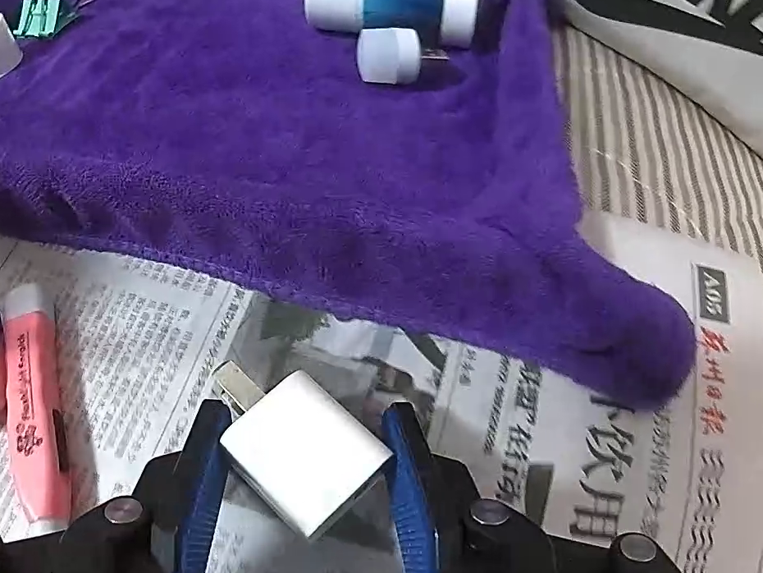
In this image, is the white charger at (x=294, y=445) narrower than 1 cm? no
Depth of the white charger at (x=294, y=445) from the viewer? 10 cm
